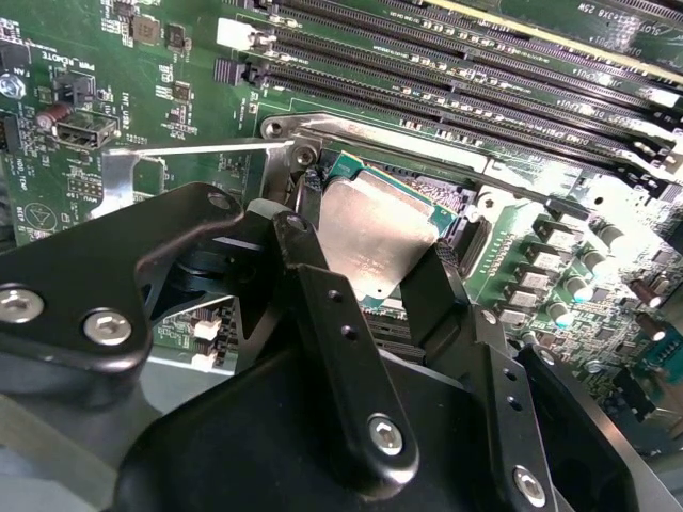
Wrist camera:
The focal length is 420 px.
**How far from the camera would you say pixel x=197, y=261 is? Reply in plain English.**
The camera is 10.4 centimetres from pixel x=197, y=261.

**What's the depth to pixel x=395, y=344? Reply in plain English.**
It's 20.2 centimetres away.

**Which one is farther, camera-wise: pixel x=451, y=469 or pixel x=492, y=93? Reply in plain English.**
Pixel x=492, y=93 is deeper.

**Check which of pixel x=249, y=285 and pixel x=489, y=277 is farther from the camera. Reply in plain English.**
I think pixel x=489, y=277.

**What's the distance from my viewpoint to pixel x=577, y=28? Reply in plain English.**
Its depth is about 12.9 centimetres.

